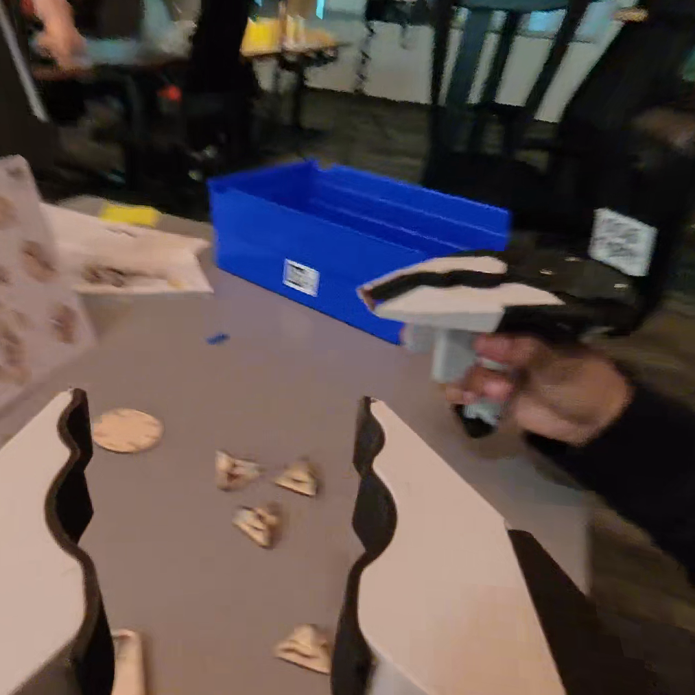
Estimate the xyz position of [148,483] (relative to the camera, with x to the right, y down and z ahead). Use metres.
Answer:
(-0.145, 0.098, 0.363)

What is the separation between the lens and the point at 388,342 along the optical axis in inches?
24.35

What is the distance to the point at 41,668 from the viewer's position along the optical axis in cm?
5.5

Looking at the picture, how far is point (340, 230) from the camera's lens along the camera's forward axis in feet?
1.95

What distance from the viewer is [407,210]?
77.5 cm

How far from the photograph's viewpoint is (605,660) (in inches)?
2.82

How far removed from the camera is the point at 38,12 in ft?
8.13

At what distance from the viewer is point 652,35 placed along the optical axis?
6.866 ft

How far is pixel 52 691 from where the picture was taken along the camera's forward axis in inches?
2.11

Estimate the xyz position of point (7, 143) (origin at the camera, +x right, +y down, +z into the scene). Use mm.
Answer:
(-292, -169, 454)

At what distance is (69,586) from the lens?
0.219ft
